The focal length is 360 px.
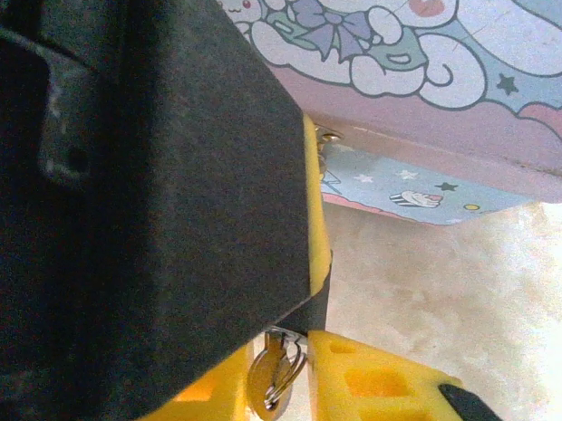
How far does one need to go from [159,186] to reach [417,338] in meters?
0.15

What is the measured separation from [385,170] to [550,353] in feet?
0.45

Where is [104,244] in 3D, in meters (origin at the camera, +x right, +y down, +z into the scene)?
(-0.020, 0.004, 0.041)

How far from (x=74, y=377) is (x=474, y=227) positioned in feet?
0.60

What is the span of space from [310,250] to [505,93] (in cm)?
7.8

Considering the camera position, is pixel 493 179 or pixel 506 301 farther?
pixel 506 301

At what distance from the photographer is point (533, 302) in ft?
0.57

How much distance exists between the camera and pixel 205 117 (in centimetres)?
4.5

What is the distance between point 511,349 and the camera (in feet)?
0.55

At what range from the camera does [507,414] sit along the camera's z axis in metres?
0.16

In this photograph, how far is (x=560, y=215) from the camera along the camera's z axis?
188 millimetres

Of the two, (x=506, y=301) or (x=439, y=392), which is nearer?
(x=439, y=392)

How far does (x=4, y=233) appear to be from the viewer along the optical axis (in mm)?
36

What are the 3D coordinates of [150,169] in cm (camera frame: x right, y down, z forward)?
(-1.4, -0.5, 4.0)

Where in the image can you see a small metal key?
(268, 384)

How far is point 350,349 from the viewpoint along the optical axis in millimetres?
78

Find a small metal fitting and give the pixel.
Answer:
[329,138]

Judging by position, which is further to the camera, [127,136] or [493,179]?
[493,179]

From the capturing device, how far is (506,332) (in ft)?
0.55
